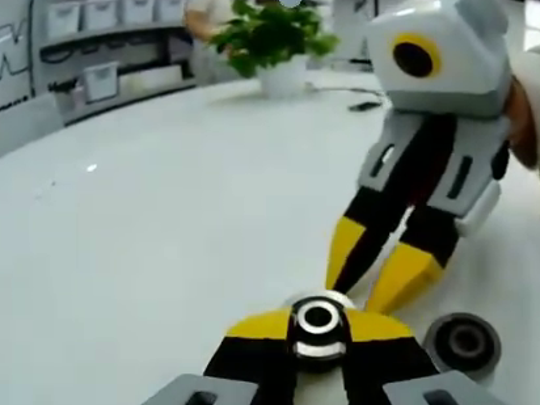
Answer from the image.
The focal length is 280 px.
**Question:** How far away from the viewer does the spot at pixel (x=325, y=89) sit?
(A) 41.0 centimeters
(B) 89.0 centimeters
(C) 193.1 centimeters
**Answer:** B

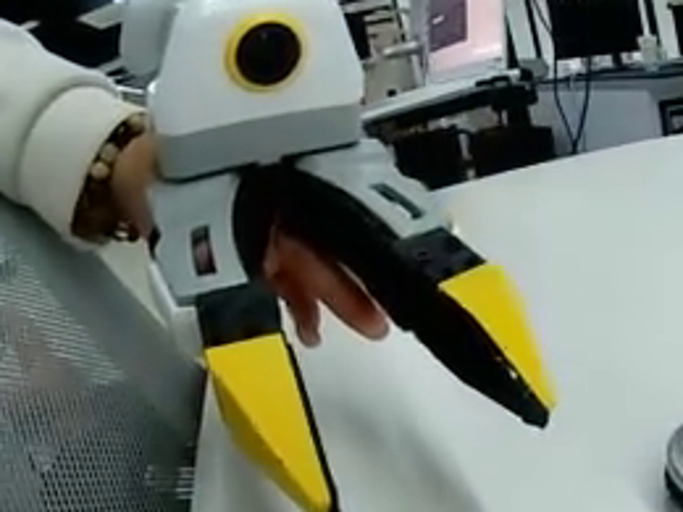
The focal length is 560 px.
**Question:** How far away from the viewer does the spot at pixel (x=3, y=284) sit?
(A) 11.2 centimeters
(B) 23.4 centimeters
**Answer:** B

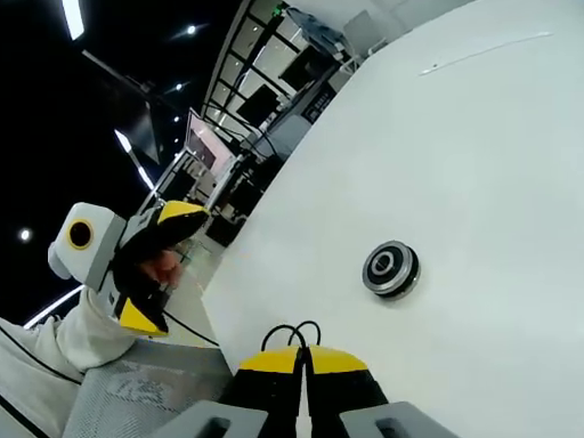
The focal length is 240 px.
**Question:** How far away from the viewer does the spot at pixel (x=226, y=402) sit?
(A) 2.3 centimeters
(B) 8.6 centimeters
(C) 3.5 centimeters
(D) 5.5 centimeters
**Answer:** D

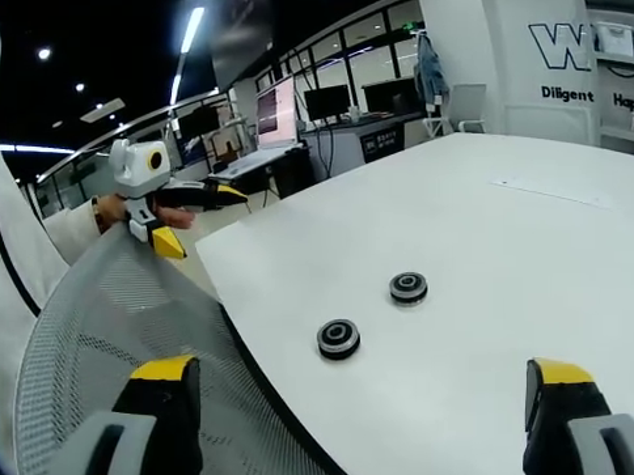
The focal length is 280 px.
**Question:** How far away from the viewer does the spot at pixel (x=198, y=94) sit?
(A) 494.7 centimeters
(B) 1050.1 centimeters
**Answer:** A

